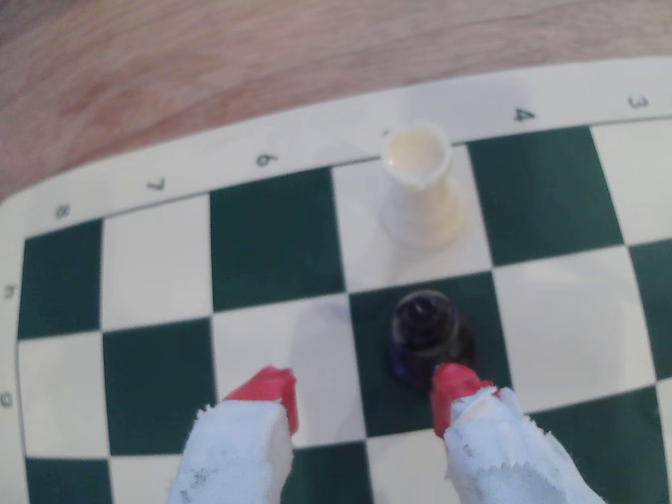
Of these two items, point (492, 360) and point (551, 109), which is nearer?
point (492, 360)

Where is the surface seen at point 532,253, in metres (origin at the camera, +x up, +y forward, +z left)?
(0.000, 0.148, -0.050)

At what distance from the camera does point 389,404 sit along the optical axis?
0.142m

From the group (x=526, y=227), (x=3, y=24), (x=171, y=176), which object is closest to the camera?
(x=526, y=227)

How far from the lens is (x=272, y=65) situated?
187 mm

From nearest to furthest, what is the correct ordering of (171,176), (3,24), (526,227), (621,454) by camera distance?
(621,454), (526,227), (171,176), (3,24)

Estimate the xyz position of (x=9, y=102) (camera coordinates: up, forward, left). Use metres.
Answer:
(0.066, 0.215, 0.145)

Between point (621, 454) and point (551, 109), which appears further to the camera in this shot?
point (551, 109)

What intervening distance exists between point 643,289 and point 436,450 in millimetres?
67

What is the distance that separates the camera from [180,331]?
16.0 cm

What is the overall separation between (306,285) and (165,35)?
116 millimetres

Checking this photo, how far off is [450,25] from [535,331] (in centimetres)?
10.1

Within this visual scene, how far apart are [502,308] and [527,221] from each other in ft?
0.081

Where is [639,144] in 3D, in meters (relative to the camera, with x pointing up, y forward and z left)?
(0.032, 0.152, -0.086)

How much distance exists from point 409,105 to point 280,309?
0.069 m

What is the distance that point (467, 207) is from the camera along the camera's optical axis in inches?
6.15

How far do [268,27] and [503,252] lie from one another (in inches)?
4.39

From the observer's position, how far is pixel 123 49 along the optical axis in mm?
206

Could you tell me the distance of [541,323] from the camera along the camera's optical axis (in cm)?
14.2

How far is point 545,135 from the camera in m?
0.159

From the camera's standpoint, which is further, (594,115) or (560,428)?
(594,115)

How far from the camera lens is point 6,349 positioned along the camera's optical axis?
171mm

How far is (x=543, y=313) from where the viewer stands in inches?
5.60
